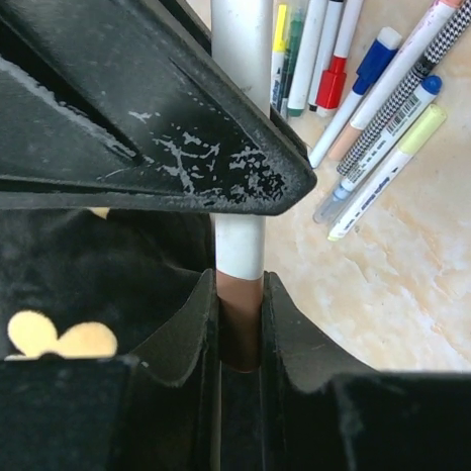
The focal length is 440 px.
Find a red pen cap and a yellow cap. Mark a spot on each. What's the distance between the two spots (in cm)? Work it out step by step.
Red pen cap: pixel (333, 79), depth ≈ 28.3 cm
Yellow cap: pixel (434, 116), depth ≈ 24.5 cm
Gap across the image ≈ 6.0 cm
Depth gap = 28.3 − 24.5 = 3.8 cm
Straight-line distance = √(gap across the image² + depth gap²) = √(6.0² + 3.8²) = 7.1 cm
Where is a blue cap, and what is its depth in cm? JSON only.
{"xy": [431, 84], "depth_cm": 24.1}
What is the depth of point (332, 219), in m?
0.33
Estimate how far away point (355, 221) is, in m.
0.31
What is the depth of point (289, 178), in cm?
9.2
